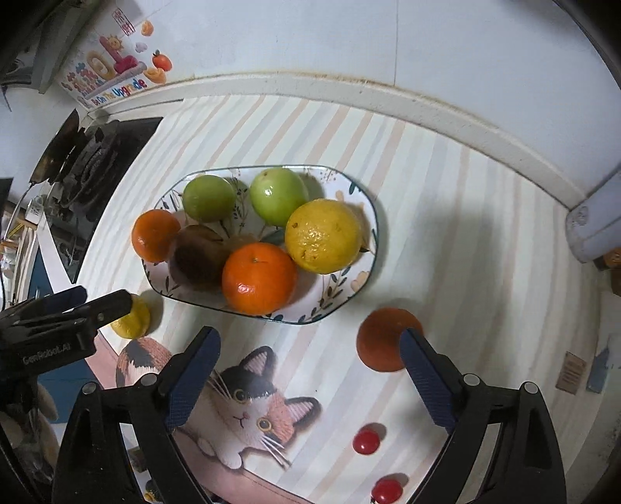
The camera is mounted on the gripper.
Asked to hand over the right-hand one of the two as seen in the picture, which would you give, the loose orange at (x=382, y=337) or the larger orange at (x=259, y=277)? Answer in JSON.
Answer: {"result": "the loose orange"}
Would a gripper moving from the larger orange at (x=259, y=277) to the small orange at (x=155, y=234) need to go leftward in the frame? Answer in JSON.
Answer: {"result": "yes"}
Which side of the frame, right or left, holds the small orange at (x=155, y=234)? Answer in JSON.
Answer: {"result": "left"}
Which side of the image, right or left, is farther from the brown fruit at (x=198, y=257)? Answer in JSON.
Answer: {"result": "right"}
